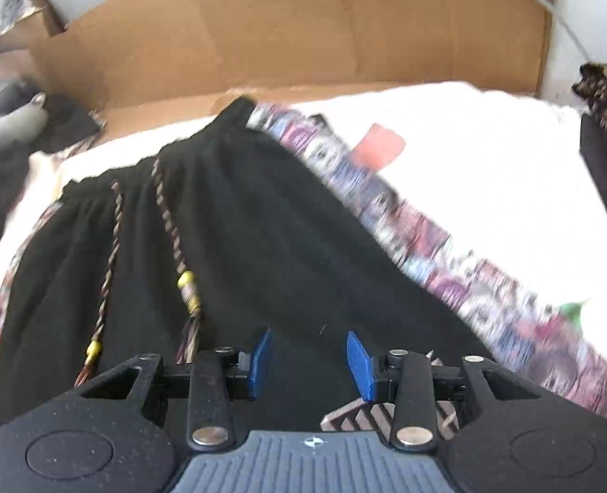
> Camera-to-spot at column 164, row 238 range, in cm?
28.0 centimetres, roughly.
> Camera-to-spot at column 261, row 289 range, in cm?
23.9 centimetres, roughly.
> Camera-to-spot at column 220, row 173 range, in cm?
30.7 centimetres, roughly.
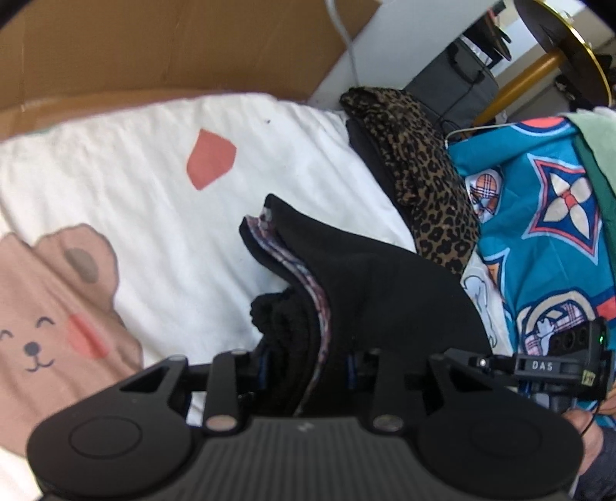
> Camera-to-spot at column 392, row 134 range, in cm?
32.7 centimetres, roughly.
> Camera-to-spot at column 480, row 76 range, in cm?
55.3 centimetres, roughly.
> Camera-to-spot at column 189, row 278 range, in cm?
19.9 centimetres, roughly.
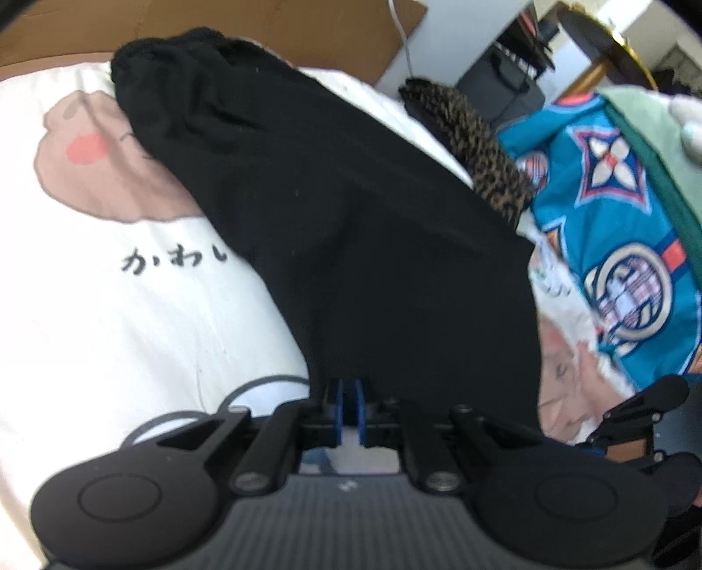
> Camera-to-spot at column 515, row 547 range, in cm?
3.7 centimetres, roughly.
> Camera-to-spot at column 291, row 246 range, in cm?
19.2 centimetres, roughly.
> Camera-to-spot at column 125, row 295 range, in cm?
14.3 centimetres, roughly.
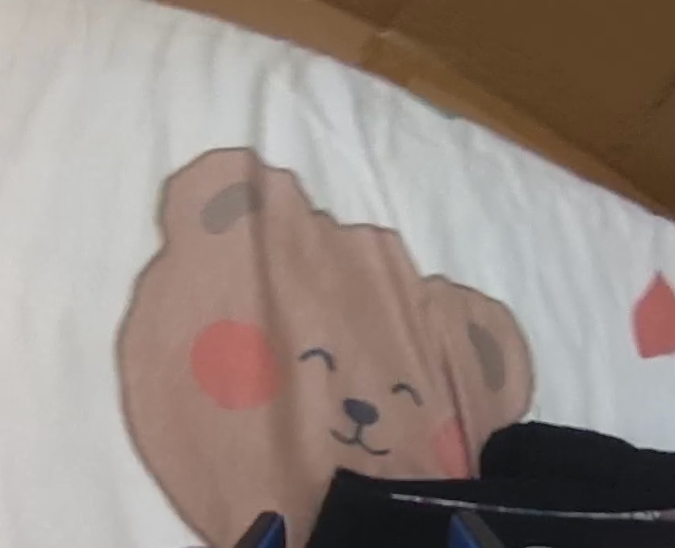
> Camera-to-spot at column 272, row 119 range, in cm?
28.5 centimetres, roughly.
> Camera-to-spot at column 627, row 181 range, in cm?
43.2 centimetres, roughly.
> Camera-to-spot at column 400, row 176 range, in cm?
30.1 centimetres, roughly.
